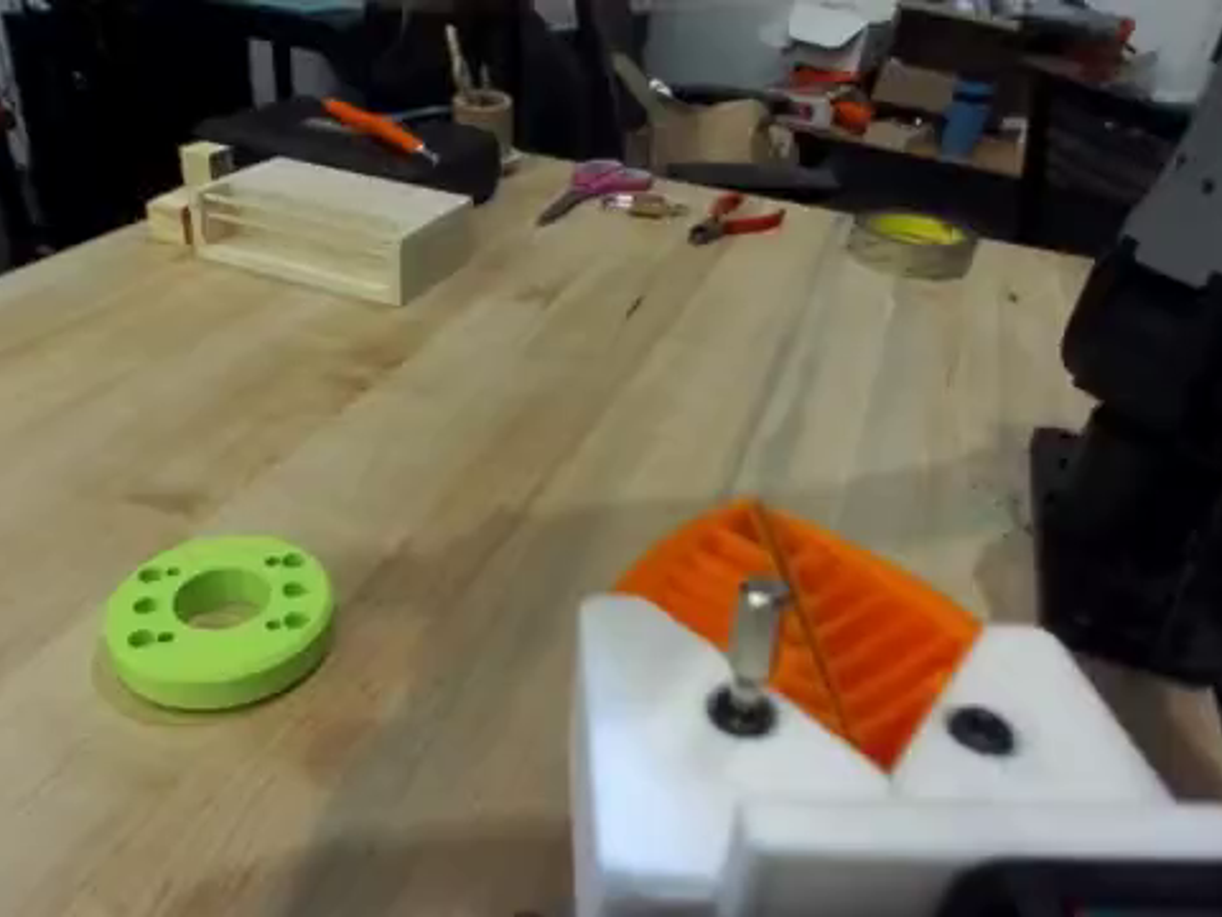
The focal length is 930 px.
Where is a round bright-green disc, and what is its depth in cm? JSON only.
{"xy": [220, 612], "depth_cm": 39.2}
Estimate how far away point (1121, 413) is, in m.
0.419
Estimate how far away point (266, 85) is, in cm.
245.3
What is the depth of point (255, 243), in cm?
71.6
